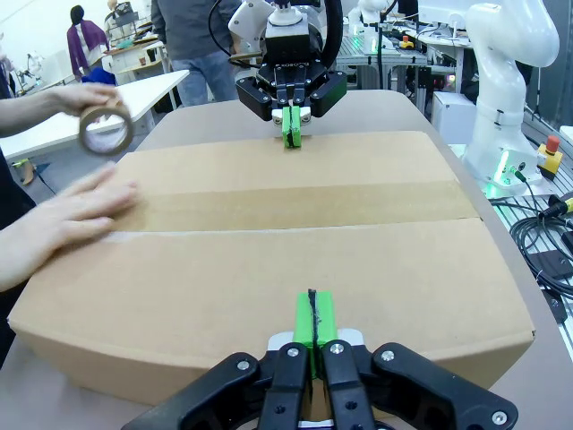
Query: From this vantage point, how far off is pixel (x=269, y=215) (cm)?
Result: It's roughly 23.9cm from the lens.
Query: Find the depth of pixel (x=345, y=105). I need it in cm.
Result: Around 67.0cm.
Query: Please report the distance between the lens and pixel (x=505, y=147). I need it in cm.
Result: About 57.5cm.
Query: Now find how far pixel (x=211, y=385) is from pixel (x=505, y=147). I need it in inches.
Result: Best guess: 28.6in.
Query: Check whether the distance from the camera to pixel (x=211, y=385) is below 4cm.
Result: no
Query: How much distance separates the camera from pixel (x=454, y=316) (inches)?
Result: 5.7in, roughly.
